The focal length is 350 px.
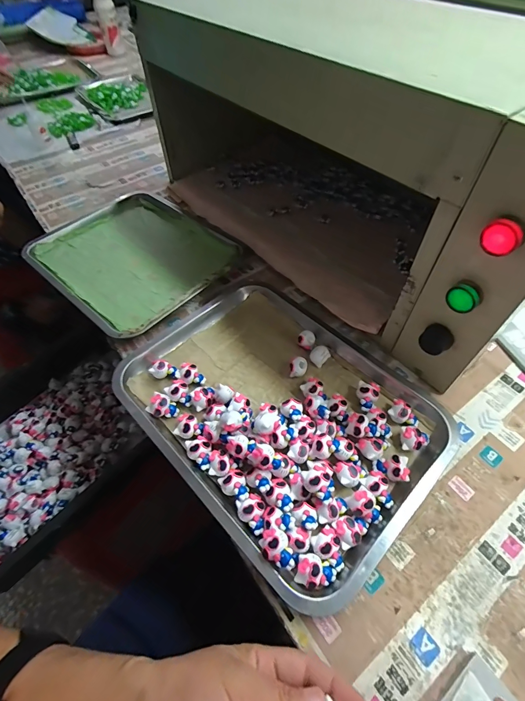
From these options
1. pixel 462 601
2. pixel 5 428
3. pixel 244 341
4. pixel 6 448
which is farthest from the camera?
pixel 5 428

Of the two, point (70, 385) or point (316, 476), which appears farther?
point (70, 385)

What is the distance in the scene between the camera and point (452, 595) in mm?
308

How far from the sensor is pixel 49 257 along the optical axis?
0.579 meters

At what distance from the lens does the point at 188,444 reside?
36.7 cm

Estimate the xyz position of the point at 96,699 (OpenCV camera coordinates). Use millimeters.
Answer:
(-105, 221, 219)

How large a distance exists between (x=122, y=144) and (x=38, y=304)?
1.759 feet

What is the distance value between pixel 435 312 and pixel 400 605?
27.8cm

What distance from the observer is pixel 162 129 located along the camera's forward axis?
65.1 cm

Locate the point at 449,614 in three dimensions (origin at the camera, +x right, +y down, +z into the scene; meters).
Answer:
(0.162, 0.228, 0.300)

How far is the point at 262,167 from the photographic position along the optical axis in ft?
2.303

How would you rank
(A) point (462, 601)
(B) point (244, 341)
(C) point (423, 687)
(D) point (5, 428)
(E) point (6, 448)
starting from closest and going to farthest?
(C) point (423, 687)
(A) point (462, 601)
(B) point (244, 341)
(E) point (6, 448)
(D) point (5, 428)

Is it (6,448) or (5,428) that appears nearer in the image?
(6,448)

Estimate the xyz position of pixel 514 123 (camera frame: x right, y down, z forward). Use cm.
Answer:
(17.3, -15.5, 23.7)

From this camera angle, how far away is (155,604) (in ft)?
1.488

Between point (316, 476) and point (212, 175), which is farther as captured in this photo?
point (212, 175)

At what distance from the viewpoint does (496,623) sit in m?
0.297

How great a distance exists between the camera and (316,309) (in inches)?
19.87

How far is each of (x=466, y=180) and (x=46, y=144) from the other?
96.4 centimetres

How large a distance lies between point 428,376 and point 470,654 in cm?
26.1

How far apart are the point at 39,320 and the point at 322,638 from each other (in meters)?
1.225

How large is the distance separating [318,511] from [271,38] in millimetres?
476

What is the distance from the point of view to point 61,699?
22.2 cm
